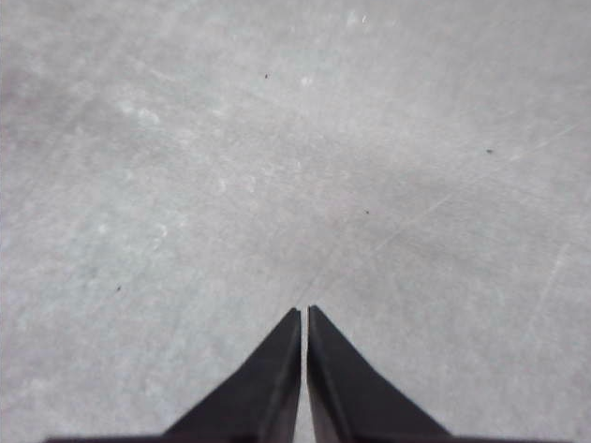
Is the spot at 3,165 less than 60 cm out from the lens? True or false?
true

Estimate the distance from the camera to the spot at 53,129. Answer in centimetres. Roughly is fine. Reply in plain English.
The photo places the spot at 53,129 at a depth of 40 cm.

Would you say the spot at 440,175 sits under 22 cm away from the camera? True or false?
false

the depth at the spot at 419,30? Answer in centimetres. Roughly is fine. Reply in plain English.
The estimated depth of the spot at 419,30 from the camera is 44 cm.

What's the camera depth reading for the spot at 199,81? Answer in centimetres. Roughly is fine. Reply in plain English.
In this image, the depth of the spot at 199,81 is roughly 42 cm.

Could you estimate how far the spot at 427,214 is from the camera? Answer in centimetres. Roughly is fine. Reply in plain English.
The distance between the lens and the spot at 427,214 is 37 cm.

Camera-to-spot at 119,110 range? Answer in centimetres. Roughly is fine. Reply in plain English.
In this image, the depth of the spot at 119,110 is roughly 41 cm.

